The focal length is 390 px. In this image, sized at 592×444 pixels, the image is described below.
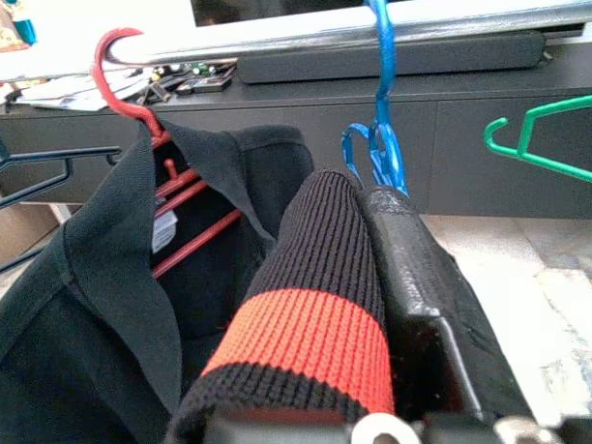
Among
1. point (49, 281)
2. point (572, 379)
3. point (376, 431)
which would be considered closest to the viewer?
point (376, 431)

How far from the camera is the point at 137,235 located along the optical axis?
0.27m

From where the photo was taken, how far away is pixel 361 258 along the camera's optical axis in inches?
2.69

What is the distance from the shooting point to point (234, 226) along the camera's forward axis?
13.38 inches

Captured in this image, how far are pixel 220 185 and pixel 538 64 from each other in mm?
994

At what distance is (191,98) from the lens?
107.6 cm

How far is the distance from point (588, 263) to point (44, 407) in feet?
4.34

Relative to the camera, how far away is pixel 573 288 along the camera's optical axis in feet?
3.47

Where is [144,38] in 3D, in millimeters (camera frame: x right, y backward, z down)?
(-108, -274, -130)

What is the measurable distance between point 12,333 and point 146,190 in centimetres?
12.2

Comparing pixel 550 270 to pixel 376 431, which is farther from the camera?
pixel 550 270

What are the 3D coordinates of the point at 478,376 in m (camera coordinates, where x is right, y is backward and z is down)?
(0.036, -0.078, 0.031)

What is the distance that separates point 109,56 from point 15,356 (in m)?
0.21

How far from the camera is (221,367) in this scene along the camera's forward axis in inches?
2.77

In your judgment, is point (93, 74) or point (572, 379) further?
point (572, 379)

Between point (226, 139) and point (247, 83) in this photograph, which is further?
point (247, 83)

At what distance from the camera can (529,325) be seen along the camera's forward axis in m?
0.99

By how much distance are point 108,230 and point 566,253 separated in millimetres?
1293

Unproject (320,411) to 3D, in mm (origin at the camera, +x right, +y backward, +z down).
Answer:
(4, -64, 31)

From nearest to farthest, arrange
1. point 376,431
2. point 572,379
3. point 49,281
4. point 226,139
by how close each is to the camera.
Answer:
point 376,431 < point 49,281 < point 226,139 < point 572,379

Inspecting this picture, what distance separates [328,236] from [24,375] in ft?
0.89

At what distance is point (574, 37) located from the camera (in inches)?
39.86

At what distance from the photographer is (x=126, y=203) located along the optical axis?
0.27 metres
